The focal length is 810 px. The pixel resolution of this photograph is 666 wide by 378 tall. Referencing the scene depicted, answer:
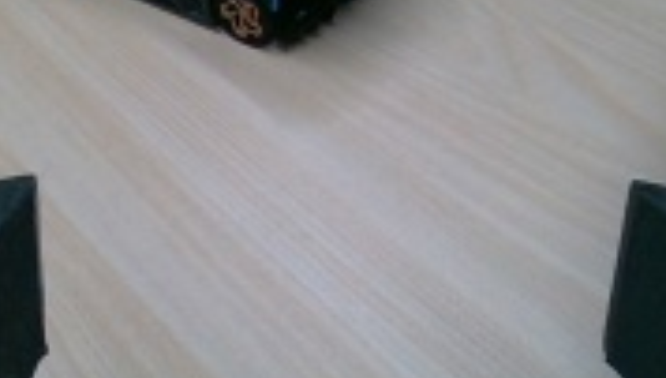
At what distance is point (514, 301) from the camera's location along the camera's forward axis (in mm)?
196

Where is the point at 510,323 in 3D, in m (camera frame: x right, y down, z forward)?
(0.040, 0.031, 0.192)

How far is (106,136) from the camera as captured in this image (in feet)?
0.748

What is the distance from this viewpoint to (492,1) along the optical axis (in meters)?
0.277

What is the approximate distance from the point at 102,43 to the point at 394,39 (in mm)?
94

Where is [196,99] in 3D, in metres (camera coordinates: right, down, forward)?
(-0.041, -0.027, 0.240)

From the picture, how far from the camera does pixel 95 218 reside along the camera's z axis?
8.19 inches

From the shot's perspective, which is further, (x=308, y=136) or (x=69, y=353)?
(x=308, y=136)

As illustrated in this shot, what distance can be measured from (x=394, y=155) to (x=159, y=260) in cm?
7.1

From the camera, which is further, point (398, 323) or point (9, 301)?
point (398, 323)

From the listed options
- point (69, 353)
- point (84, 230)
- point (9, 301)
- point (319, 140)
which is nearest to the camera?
point (9, 301)

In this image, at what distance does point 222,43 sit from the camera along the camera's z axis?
0.258 meters

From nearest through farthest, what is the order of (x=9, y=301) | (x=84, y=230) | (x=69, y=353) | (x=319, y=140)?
(x=9, y=301)
(x=69, y=353)
(x=84, y=230)
(x=319, y=140)

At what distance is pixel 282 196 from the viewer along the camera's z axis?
21.5 centimetres

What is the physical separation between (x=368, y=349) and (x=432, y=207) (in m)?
0.046

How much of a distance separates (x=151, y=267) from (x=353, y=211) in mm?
54

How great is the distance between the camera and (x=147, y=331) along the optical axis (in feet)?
0.610

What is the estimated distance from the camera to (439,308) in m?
0.194

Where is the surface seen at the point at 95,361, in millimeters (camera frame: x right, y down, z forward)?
(-54, 39, 180)

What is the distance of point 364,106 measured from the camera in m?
0.240

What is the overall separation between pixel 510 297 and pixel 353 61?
0.093 meters

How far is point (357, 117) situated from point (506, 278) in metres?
0.065
